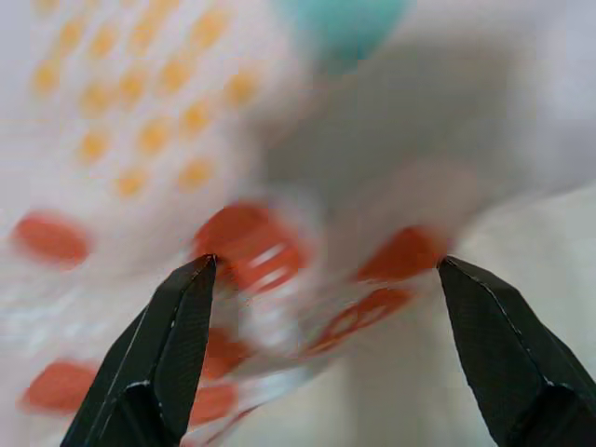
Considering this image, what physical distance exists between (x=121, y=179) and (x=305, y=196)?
0.158ft

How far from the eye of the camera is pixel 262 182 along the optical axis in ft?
0.318

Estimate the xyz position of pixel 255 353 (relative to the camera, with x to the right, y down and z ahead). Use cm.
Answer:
(-1.5, 4.7, 13.1)

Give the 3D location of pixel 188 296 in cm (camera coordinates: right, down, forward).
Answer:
(-2.5, 1.8, 8.7)

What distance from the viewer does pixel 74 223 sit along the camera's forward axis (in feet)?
0.341

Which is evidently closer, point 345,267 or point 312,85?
point 312,85

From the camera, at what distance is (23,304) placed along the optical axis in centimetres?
11.8

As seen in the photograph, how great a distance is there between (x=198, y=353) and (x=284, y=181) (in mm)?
47

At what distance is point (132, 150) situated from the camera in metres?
0.094

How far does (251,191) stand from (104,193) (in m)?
0.039

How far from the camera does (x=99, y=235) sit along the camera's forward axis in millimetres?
106

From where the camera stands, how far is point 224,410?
0.150m

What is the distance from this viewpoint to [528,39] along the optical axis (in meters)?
0.080

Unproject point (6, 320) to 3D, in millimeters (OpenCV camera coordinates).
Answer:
(-91, 31, 117)

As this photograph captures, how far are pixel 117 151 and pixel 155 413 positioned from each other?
0.062 m

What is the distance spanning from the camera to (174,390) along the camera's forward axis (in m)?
0.076

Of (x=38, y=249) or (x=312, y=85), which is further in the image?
(x=38, y=249)

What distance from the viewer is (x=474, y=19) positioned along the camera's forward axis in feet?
0.249

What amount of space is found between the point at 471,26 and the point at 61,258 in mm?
121

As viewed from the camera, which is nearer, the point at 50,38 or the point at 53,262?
the point at 50,38

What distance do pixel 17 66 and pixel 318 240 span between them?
8.5cm
